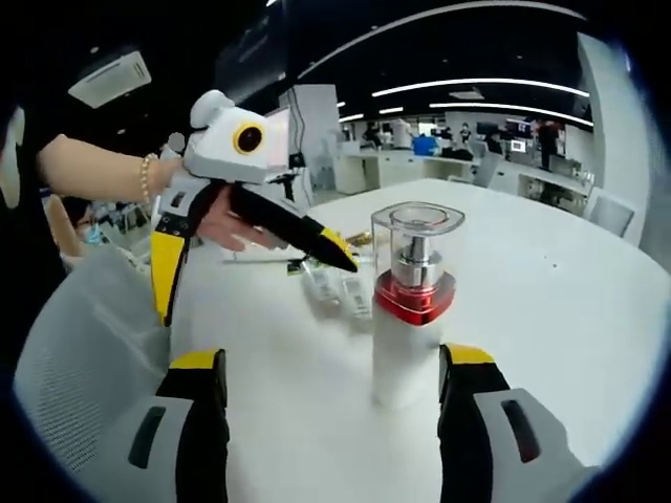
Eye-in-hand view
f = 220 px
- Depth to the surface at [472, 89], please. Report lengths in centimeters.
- 353.8 centimeters
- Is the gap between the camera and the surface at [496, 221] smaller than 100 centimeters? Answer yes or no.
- Yes
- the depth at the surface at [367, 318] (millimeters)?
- 232 millimeters
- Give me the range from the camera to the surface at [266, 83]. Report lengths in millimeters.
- 519 millimeters
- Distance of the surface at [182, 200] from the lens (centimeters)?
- 12.6 centimeters
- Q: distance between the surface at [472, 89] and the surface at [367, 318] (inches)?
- 248.4 inches
